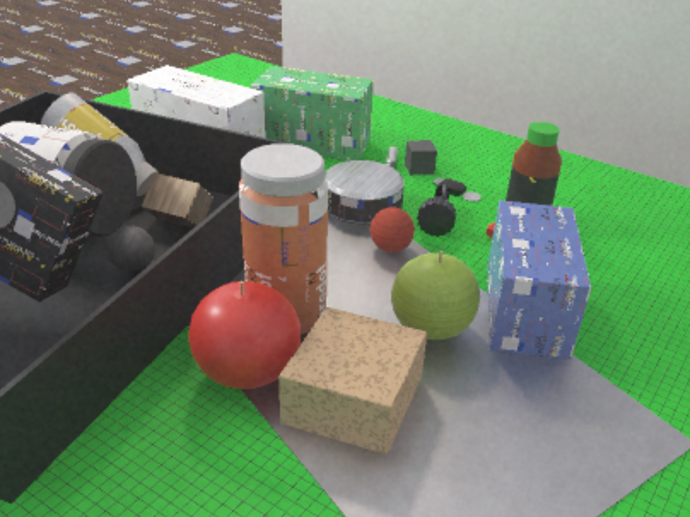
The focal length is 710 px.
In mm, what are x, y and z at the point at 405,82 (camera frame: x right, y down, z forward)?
(100, -283, 1166)

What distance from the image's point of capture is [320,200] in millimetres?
517

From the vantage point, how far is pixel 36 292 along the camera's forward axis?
52.7 cm

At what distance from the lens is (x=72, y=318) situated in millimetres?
584

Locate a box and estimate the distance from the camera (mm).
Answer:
(318, 111), 831 mm

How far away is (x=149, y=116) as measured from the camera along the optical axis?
755mm

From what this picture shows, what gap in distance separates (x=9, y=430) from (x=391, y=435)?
23.3 centimetres

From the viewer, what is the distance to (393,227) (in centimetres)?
65.9

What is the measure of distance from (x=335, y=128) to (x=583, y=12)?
39.2 centimetres

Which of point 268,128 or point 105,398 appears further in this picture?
point 268,128

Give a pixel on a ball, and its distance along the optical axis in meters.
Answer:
[391, 229], 0.659 meters

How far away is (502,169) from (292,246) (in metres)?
0.414

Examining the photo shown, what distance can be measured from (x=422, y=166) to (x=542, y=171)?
17.1cm

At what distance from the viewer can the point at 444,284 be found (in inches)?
21.18

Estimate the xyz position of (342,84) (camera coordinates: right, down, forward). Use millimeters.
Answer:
(-1, -202, 846)

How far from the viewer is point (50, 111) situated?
659 mm

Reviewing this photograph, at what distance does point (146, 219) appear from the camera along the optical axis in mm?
719
